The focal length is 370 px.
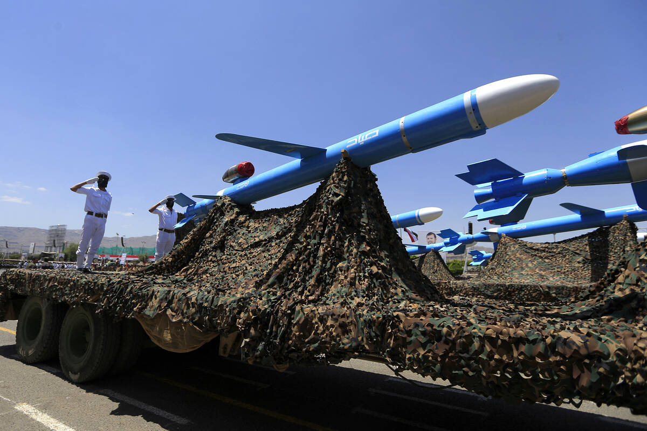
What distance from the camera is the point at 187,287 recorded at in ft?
12.5

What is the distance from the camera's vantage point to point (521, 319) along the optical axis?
2.14 meters

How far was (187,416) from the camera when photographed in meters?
3.61

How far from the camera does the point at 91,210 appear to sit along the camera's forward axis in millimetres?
6262

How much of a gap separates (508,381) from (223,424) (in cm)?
267

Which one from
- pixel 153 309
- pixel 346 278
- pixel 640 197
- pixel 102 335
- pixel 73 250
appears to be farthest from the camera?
pixel 73 250

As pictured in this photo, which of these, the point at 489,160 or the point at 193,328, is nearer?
the point at 193,328

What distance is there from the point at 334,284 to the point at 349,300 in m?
0.32

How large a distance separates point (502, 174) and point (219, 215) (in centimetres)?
607

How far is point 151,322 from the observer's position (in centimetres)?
377

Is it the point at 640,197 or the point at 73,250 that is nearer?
the point at 640,197

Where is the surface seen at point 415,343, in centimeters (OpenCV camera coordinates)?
(56, 77, 222)

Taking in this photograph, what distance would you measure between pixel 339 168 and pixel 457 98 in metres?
1.27

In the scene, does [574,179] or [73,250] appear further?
[73,250]

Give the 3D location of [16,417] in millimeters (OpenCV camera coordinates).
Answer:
(-2836, 1870, 3398)

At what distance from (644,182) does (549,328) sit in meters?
5.92

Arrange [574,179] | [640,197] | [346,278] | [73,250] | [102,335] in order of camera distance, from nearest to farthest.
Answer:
[346,278] → [102,335] → [640,197] → [574,179] → [73,250]

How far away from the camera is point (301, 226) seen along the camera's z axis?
3721 millimetres

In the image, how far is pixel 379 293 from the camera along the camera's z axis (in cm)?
290

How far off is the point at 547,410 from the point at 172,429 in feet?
12.4

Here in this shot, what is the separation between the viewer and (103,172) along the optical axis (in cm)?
659

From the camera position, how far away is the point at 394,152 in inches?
147

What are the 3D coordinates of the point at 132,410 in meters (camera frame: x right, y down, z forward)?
(-1.94, 1.99, 3.75)
